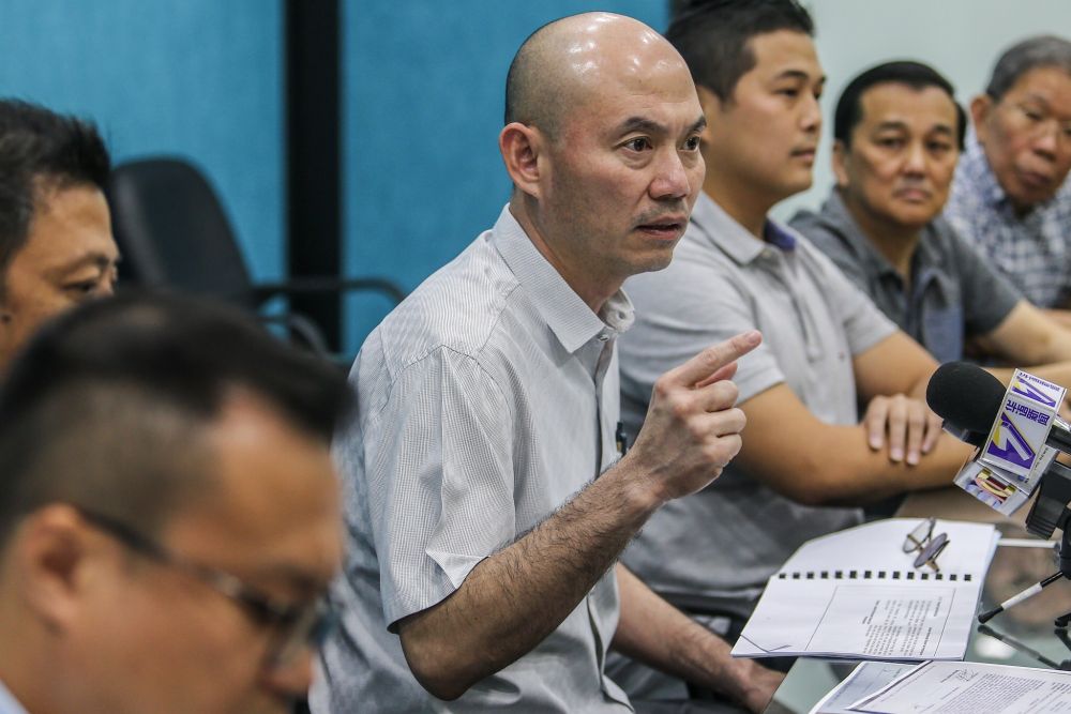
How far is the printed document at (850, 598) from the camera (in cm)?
355.5
